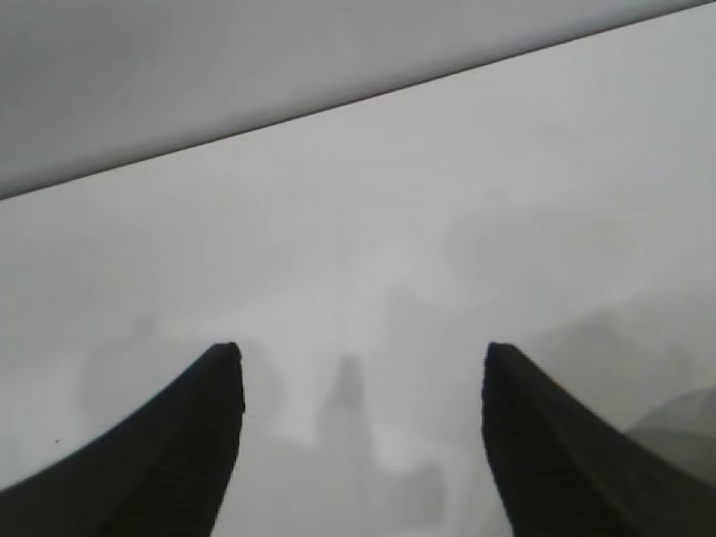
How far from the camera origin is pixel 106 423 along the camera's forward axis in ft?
0.81

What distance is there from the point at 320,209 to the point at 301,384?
0.284ft

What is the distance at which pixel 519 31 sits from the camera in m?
0.34

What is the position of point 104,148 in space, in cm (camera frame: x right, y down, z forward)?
(-13.0, -5.2, 29.0)

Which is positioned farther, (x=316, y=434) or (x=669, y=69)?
(x=669, y=69)

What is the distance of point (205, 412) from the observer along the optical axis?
97 mm

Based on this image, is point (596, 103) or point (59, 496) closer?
point (59, 496)

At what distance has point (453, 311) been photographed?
11.26 inches

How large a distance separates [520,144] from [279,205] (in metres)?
0.14

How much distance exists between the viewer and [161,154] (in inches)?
11.51

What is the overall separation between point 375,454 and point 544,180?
0.17m

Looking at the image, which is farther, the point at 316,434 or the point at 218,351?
the point at 316,434

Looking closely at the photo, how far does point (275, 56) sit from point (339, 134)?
0.05 m

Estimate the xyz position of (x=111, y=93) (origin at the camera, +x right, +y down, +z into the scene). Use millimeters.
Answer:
(-114, -72, 262)

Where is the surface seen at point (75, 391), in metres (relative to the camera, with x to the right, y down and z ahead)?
(-0.124, 0.059, 0.249)

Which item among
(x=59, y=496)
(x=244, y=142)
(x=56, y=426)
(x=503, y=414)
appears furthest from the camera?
(x=244, y=142)

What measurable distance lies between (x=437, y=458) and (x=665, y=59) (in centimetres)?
27.7

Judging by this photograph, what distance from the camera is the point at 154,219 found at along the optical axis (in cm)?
27.7

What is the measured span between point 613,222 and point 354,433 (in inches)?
7.08

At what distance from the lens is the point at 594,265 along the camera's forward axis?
306 millimetres

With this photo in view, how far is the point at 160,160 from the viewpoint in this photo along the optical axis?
11.32 inches

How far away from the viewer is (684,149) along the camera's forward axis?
0.34m

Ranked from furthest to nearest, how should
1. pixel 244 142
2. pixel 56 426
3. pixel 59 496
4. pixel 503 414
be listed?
pixel 244 142, pixel 56 426, pixel 503 414, pixel 59 496
